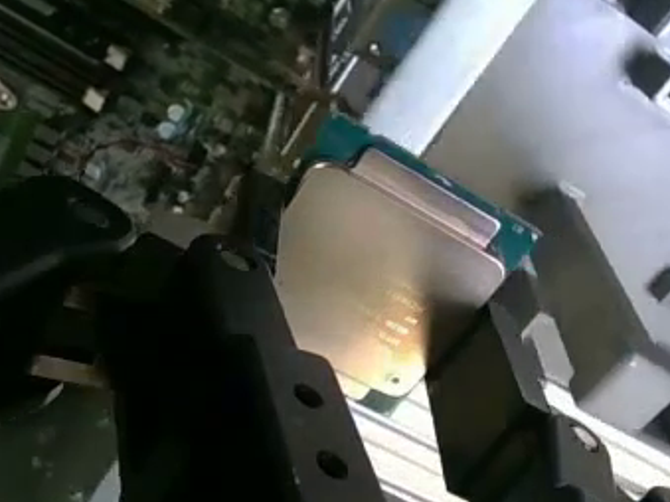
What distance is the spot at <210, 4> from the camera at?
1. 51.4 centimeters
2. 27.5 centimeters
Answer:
2.
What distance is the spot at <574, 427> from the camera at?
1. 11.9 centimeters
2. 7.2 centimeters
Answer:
1.
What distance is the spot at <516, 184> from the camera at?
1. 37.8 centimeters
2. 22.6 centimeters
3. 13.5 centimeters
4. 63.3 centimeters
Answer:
1.
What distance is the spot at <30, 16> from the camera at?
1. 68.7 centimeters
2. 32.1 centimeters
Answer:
2.
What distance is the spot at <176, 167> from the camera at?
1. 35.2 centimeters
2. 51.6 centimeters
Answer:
1.
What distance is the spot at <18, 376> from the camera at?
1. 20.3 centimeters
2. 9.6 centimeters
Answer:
2.
